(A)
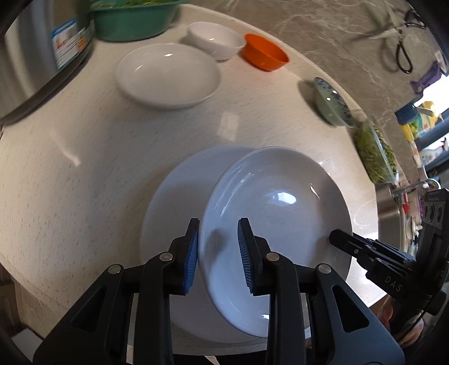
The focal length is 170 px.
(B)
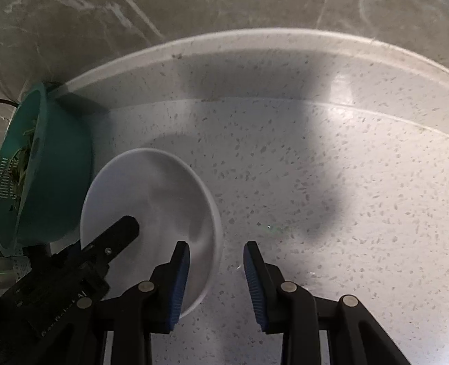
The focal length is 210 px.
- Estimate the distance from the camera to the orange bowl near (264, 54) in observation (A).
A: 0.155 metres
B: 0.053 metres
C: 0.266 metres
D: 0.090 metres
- C
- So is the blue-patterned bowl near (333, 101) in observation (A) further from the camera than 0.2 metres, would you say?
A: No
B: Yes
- B
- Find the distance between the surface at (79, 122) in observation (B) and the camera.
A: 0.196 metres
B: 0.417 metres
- A
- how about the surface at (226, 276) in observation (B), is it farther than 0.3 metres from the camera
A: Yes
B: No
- B
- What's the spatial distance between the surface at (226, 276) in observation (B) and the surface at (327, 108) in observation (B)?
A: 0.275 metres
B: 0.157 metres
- B
